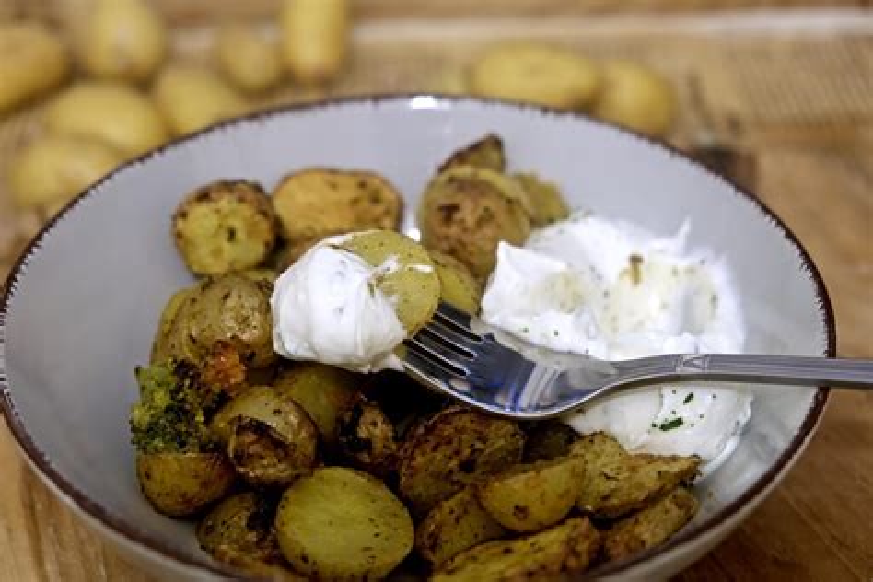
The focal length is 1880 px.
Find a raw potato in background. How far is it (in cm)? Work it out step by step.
Position in the image: (107, 116)
Endpoints: (50, 104), (168, 131)
Apparent size = √((168 − 50)² + (131 − 104)²) = 121 px
True size ≈ 4.5 cm
Distance from the camera = focal length × true size / apparent size = 1880 × 4.5 / 121 = 69.9 cm
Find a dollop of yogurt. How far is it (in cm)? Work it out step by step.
Position in the image: (627, 323)
Endpoints: (531, 236), (741, 426)
Apparent size = √((741 − 531)² + (426 − 236)²) = 283 px
True size ≈ 8.3 cm
Distance from the camera = focal length × true size / apparent size = 1880 × 8.3 / 283 = 55.1 cm
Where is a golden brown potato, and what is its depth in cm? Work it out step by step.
Position in the image: (334, 203)
Endpoints: (273, 205), (402, 201)
Apparent size = √((402 − 273)² + (205 − 201)²) = 129 px
True size ≈ 4.0 cm
Distance from the camera = focal length × true size / apparent size = 1880 × 4.0 / 129 = 58.3 cm
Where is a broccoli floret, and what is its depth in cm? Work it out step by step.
Position in the image: (172, 409)
Endpoints: (170, 361), (174, 452)
Apparent size = √((174 − 170)² + (452 − 361)²) = 91 px
True size ≈ 2.4 cm
Distance from the camera = focal length × true size / apparent size = 1880 × 2.4 / 91 = 49.6 cm
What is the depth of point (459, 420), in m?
0.496
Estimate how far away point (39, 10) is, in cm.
81.8
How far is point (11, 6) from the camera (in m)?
0.815
